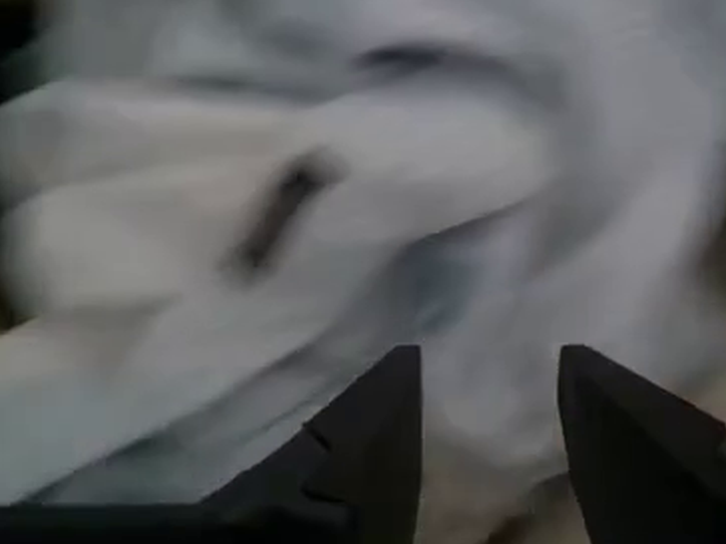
the spot at (92, 335) range from camera ... 7.8 inches
the spot at (661, 218) observed depth ... 7.5 inches
the spot at (443, 377) depth from viewpoint ... 7.8 inches
